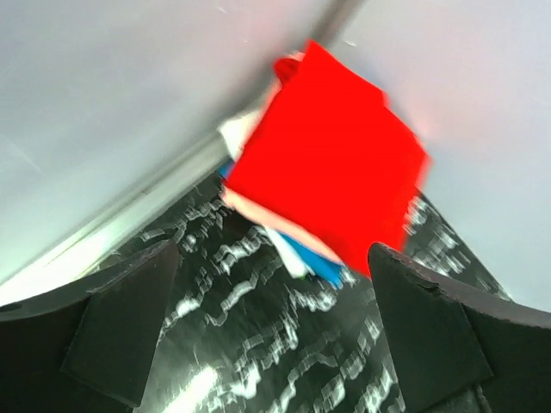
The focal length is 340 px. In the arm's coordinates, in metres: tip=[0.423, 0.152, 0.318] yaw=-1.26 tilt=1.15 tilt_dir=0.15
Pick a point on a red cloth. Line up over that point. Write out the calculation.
Red cloth: at (330, 161)
Where the gripper would land: (192, 280)
Error right in the picture ≈ 0.141 m
Error up in the picture ≈ 0.142 m
Picture right, in the arm's axes = (cos(yaw), sin(yaw)) = (cos(-1.26), sin(-1.26)) = (0.306, -0.952)
Picture up, in the arm's axes = (-sin(yaw), cos(yaw)) = (0.952, 0.306)
Move = error right × picture right + error up × picture up = 0.141 × (0.306, -0.952) + 0.142 × (0.952, 0.306) = (0.178, -0.091) m
New position = tip + move = (0.423, 0.152) + (0.178, -0.091) = (0.601, 0.061) m
Length of the move = √(0.178² + (-0.091)²) = 0.200 m
Lined up to begin with (within 0.02 m)? 0.200 ≥ 0.02, so no
